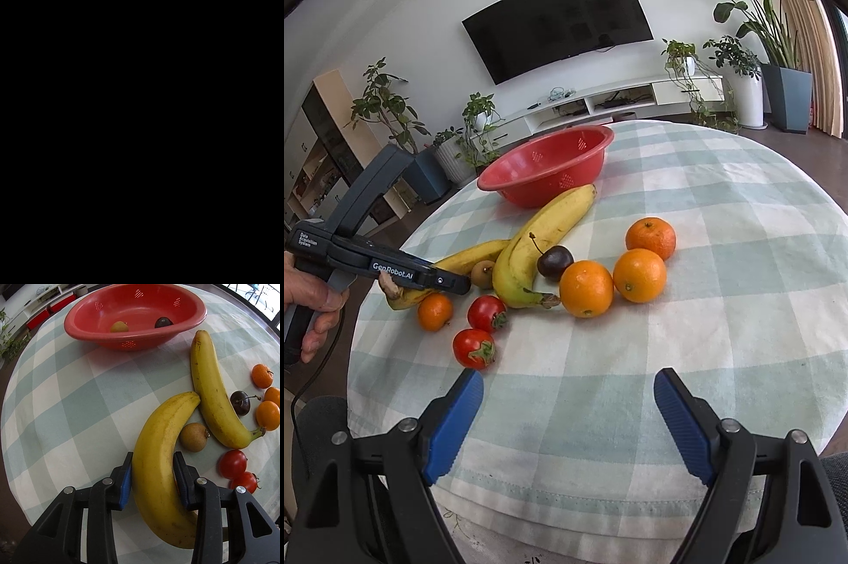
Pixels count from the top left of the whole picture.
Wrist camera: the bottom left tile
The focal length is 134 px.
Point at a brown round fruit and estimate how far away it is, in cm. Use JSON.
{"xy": [193, 437], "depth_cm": 12.2}
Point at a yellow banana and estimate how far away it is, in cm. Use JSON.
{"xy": [158, 439], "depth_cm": 10.4}
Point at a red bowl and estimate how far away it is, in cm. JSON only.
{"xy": [124, 344], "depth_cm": 13.4}
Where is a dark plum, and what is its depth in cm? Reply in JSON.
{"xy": [163, 323], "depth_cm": 14.7}
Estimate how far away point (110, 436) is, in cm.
14.1
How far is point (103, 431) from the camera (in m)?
0.14
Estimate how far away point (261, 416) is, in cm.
12.7
